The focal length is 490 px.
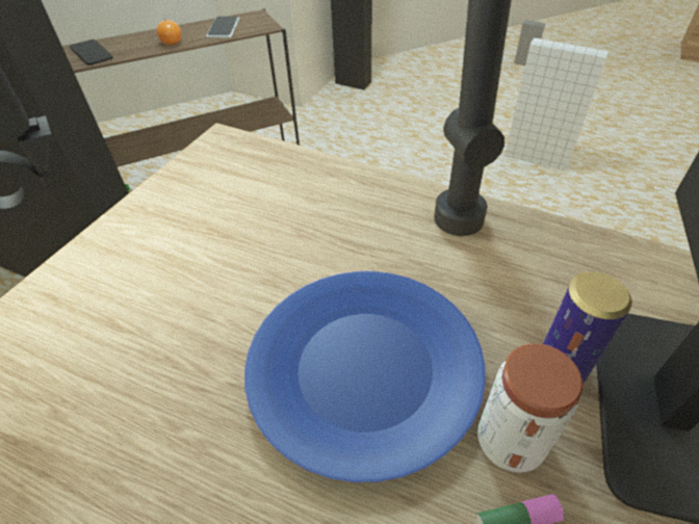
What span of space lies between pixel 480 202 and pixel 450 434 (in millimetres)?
322

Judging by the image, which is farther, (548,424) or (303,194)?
(303,194)

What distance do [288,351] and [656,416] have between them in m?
0.376

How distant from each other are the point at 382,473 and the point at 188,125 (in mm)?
1582

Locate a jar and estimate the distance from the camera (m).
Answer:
[528,407], 0.365 m

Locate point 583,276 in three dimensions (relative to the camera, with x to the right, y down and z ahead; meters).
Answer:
(0.209, 0.012, 0.430)

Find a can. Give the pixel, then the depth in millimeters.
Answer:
(589, 318), 411 millimeters

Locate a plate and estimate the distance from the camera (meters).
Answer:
[364,376], 0.516 meters

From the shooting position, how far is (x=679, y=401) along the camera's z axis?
434mm

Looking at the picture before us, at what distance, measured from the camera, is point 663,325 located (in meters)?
0.538

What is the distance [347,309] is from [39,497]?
1.097 ft

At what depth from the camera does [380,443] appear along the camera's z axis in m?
0.463

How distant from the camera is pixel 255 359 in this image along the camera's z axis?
519 millimetres

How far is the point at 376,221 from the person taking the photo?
2.248 ft

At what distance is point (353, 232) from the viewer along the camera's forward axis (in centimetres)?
67.2

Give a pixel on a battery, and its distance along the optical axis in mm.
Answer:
(524,513), 404 mm

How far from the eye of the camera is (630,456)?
442 millimetres

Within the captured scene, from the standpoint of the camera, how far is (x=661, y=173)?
2005 mm

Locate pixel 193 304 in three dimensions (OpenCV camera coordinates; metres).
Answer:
(-0.183, 0.050, 0.596)

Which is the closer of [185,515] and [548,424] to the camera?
[548,424]
